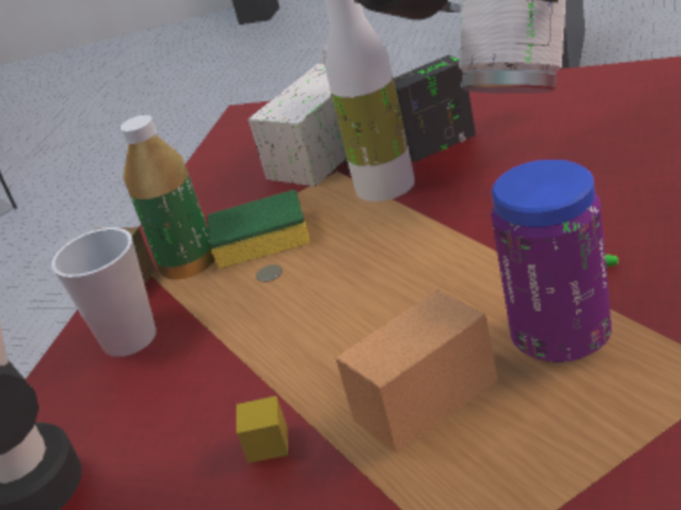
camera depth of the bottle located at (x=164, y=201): 0.852 m.
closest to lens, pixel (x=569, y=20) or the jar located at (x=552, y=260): The jar located at (x=552, y=260).
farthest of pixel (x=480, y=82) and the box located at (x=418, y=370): Pixel (x=480, y=82).
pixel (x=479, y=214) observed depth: 0.880 m.
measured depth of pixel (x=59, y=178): 2.806 m.
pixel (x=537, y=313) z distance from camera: 0.669 m.
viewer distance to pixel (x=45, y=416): 0.769 m.
